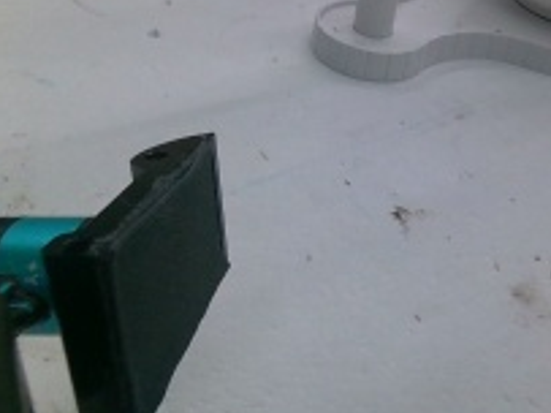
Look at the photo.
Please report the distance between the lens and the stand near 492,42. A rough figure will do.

~30cm.

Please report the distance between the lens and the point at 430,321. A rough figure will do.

~18cm.

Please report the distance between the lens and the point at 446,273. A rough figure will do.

~19cm.

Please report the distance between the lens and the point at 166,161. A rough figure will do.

~9cm.

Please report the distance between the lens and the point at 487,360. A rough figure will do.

~17cm.

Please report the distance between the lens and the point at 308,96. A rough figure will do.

~26cm.

